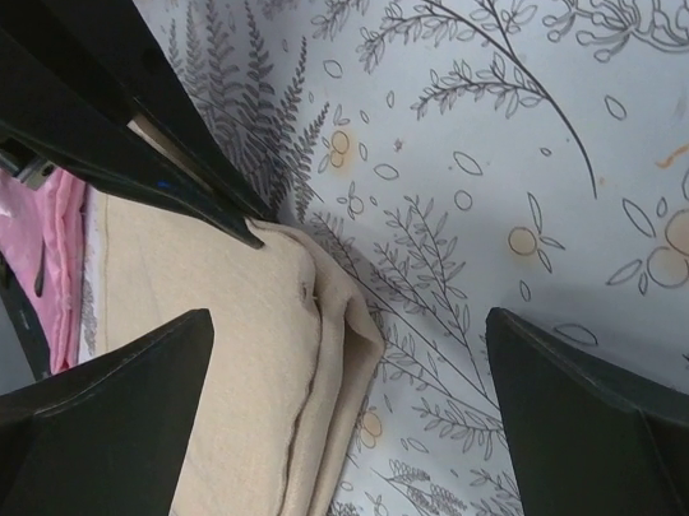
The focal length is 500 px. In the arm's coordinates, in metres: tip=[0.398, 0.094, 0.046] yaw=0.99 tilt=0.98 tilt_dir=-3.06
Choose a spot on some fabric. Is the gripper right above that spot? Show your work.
Fabric: pixel (299, 345)
Spot straight below the gripper: (414, 300)
Gap right in the picture ≈ -0.050 m
Gap up in the picture ≈ -0.027 m
Picture right, in the arm's axes = (cos(yaw), sin(yaw)) = (cos(0.99), sin(0.99)) = (0.549, 0.836)
Picture up, in the arm's axes = (-sin(yaw), cos(yaw)) = (-0.836, 0.549)
Move = gap right × picture right + gap up × picture up = -0.050 × (0.549, 0.836) + (-0.027) × (-0.836, 0.549) = (-0.005, -0.057) m
New position = tip + move = (0.398, 0.094) + (-0.005, -0.057) = (0.393, 0.037) m
Length of the move = √((-0.005)² + (-0.057)²) = 0.057 m
Lined up (within 0.02 m)? 0.057 ≥ 0.02, so no
